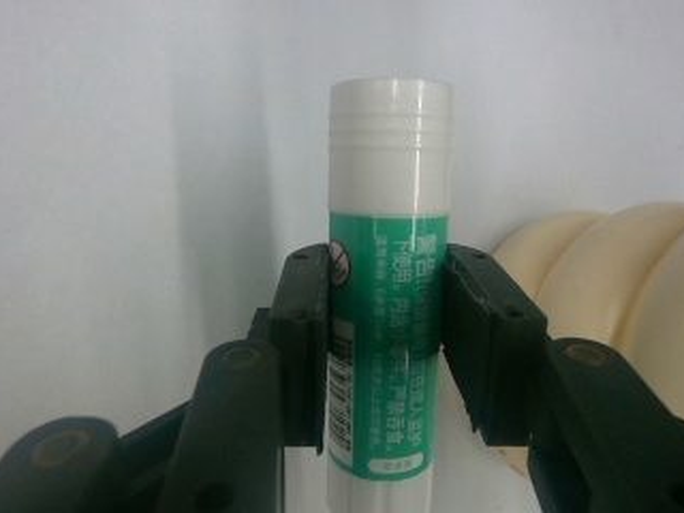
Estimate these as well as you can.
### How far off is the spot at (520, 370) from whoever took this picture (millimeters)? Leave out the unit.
73

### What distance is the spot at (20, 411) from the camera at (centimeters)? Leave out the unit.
12.6

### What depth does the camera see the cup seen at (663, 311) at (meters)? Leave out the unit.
0.102

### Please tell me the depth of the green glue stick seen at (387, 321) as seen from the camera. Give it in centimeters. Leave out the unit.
9.0

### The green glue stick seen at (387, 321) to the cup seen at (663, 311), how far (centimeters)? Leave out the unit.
6.4

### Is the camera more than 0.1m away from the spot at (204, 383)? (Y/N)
N

